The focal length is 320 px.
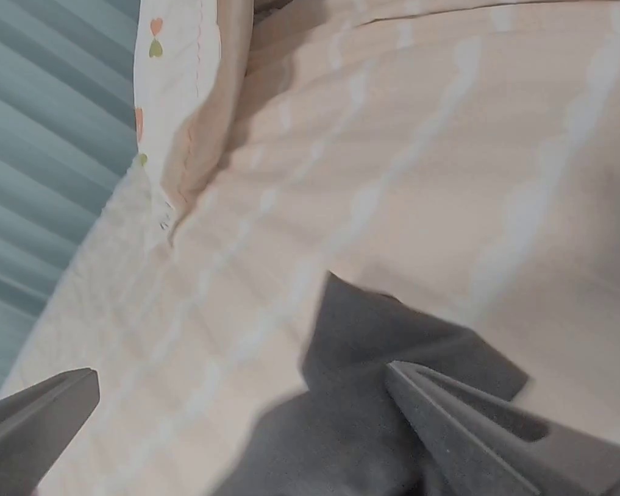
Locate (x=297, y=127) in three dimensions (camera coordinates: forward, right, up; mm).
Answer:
(261, -8, 103)

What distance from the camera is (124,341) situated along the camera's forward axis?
29.5 centimetres

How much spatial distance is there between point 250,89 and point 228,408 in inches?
13.25

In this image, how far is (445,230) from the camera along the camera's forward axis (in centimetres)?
14.1

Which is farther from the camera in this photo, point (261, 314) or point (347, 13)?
point (347, 13)

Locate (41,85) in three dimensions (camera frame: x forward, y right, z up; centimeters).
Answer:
(80.8, -99.0, 61.3)

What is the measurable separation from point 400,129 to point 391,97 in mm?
34

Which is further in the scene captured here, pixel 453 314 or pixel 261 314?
pixel 261 314

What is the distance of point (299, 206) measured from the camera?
0.692 feet

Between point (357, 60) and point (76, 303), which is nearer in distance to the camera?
point (357, 60)

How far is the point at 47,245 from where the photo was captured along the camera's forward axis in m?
1.121

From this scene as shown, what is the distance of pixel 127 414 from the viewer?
229mm

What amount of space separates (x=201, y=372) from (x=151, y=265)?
18.3 cm

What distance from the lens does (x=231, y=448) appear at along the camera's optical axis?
0.154 metres

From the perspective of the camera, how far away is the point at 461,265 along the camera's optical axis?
0.130m

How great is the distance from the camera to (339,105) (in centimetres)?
23.4

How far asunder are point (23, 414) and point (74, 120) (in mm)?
1342

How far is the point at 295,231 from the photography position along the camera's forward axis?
202 millimetres

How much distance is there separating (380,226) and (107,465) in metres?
0.296

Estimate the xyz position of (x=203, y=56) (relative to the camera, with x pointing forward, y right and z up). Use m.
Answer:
(0.250, -0.093, 0.178)

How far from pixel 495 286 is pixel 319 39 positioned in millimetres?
300

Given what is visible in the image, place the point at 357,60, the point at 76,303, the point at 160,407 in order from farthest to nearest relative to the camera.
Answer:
the point at 76,303 > the point at 357,60 > the point at 160,407

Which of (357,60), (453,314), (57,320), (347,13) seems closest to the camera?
(453,314)
